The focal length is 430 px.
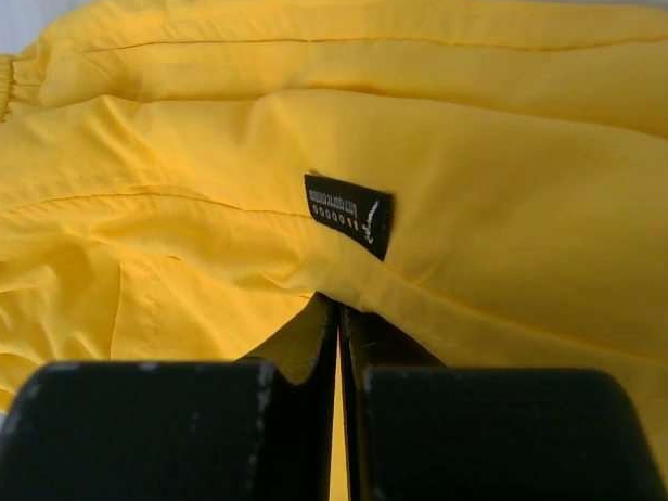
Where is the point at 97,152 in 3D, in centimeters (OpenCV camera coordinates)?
(-11.2, -4.6, 20.5)

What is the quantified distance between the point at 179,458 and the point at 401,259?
0.104 metres

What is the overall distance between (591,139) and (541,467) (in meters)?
0.101

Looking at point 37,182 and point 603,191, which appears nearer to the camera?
point 603,191

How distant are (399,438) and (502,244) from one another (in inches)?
3.78

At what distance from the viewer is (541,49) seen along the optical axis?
11.8 cm

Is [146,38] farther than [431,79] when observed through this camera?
Yes

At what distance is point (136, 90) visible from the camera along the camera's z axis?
0.208 metres

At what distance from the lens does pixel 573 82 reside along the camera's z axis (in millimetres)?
112

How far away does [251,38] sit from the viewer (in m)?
0.170

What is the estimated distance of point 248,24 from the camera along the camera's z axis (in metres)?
0.169

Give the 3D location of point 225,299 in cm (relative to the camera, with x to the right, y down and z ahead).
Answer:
(-4.6, 2.1, 18.2)

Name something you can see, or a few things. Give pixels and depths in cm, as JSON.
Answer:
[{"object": "small dark tag", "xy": [348, 214], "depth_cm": 14.0}]

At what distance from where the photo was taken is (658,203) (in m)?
0.100

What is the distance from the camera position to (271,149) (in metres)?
0.159

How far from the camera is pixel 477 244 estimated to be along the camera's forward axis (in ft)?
0.395

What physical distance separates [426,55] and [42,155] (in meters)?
0.188

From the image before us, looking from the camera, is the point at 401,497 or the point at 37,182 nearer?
the point at 401,497
